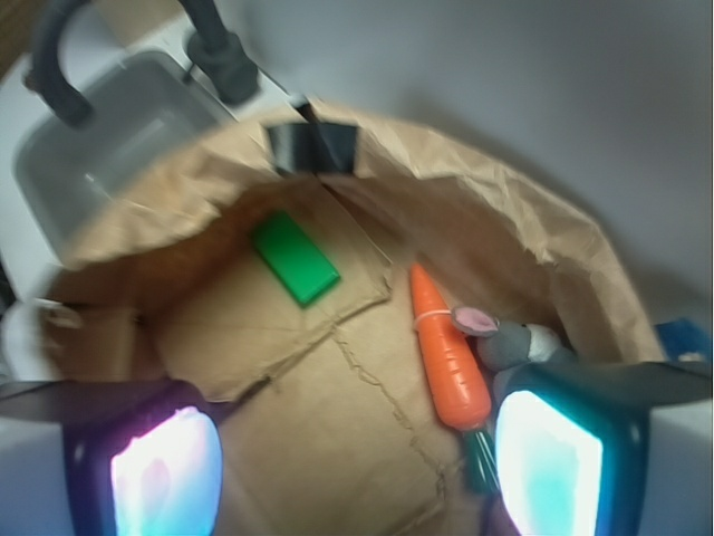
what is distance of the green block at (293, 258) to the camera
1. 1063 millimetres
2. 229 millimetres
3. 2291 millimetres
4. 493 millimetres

2

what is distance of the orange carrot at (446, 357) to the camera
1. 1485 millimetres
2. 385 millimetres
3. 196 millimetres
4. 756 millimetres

3

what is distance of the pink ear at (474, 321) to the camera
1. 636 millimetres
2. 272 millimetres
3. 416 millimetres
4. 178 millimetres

4

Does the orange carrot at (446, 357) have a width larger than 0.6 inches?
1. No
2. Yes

2

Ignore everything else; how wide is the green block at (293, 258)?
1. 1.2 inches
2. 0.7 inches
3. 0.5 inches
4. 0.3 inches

1

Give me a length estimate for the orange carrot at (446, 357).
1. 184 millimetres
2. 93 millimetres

2

